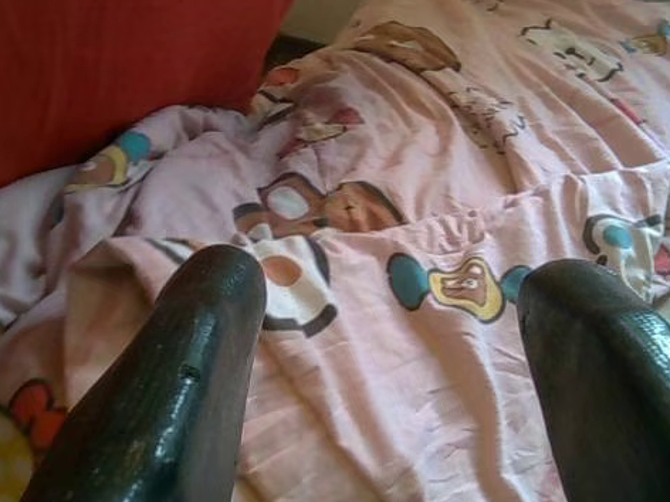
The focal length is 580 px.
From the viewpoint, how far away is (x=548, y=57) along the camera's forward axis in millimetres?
932

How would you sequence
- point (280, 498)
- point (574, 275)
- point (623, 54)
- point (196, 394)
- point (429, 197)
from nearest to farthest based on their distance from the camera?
point (196, 394) < point (574, 275) < point (280, 498) < point (429, 197) < point (623, 54)

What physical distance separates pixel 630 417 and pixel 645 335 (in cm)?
1.1

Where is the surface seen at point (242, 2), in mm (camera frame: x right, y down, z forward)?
(-90, -242, 560)

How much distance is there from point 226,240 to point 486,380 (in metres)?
0.232

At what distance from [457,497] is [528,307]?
1.030 feet

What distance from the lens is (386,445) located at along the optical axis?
355mm

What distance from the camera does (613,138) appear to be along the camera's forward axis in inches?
30.18

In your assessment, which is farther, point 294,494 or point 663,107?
point 663,107

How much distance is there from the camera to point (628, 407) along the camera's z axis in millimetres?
65

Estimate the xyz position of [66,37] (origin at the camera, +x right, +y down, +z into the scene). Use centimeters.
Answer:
(-17.4, -13.8, 37.5)

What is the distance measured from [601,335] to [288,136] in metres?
0.666

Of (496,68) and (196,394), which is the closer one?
(196,394)

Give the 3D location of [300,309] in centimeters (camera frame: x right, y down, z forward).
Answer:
(-2.5, 4.2, 40.6)

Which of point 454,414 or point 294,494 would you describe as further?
point 454,414

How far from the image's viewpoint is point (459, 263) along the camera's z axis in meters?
0.515

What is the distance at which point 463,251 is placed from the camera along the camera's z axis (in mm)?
528

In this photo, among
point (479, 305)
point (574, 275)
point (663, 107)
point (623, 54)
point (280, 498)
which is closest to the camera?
point (574, 275)

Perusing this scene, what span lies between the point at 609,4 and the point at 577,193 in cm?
76.6

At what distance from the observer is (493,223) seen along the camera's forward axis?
549 mm

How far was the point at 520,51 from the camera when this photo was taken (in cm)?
93.9

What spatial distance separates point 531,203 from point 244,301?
52.3 cm

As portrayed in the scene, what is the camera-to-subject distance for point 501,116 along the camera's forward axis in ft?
2.399
